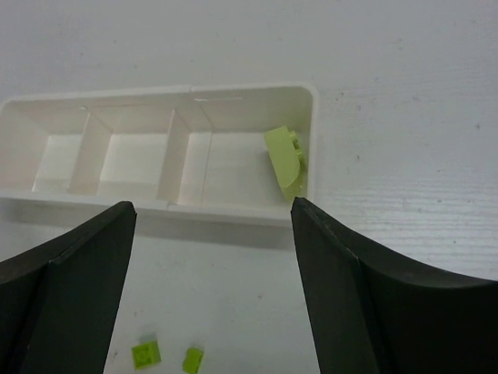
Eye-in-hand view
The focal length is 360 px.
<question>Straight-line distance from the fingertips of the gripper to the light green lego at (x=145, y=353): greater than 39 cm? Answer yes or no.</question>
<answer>no</answer>
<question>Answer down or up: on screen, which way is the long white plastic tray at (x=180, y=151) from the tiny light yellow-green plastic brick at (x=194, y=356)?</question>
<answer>up</answer>
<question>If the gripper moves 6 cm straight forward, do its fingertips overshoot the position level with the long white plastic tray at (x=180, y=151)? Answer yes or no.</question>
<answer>no</answer>
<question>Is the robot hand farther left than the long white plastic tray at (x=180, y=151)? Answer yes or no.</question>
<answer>no</answer>
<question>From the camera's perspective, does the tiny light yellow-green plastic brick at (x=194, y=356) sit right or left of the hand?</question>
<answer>left</answer>
